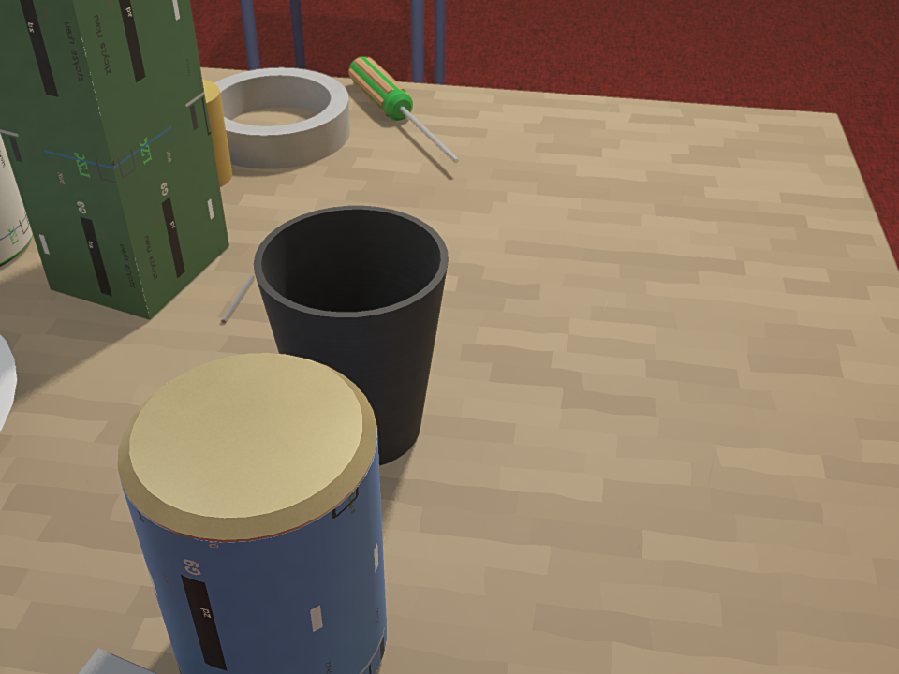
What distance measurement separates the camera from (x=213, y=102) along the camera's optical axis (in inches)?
21.76

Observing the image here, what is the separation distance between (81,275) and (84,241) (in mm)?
25

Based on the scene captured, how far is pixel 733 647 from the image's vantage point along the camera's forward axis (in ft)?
1.12

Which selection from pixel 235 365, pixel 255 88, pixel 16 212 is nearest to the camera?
pixel 235 365

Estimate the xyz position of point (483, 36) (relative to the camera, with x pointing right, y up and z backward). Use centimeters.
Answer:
(10.5, 92.8, -290.6)

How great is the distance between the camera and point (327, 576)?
26.9cm

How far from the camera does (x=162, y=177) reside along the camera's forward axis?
18.13 inches

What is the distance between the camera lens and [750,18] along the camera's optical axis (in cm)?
305.0

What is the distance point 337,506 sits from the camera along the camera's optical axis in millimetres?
256

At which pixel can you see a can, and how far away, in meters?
(261, 517), 0.247 meters

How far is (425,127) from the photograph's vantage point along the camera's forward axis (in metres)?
0.62

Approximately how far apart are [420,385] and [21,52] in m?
0.22

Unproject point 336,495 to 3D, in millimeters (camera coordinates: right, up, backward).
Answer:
(-31, -43, -256)

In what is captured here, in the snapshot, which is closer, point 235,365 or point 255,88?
point 235,365

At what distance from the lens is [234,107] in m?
0.65

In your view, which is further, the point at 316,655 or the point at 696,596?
the point at 696,596

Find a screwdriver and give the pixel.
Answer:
(389, 95)

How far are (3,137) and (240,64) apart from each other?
7.926 feet

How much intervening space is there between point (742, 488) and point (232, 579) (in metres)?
0.23
